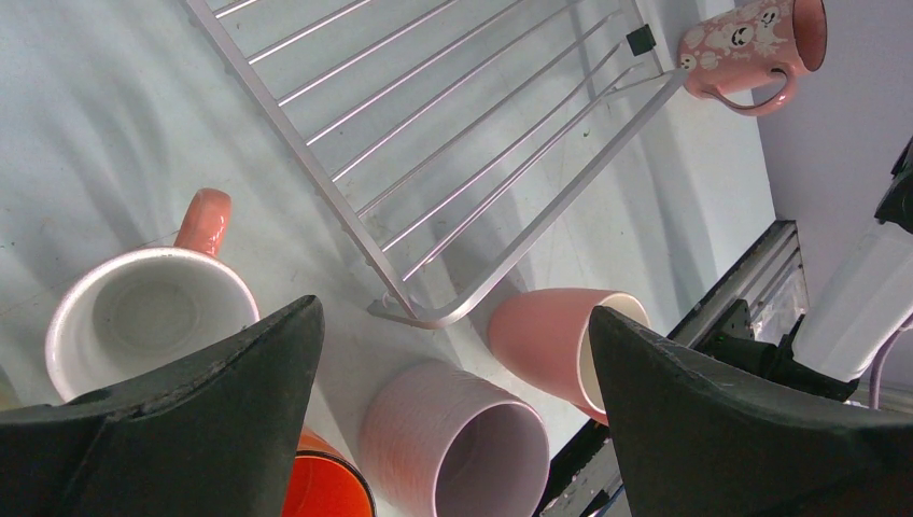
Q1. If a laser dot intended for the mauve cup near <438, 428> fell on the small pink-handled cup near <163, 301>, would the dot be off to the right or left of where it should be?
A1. left

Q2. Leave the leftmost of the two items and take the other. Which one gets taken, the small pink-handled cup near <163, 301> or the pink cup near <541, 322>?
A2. the pink cup

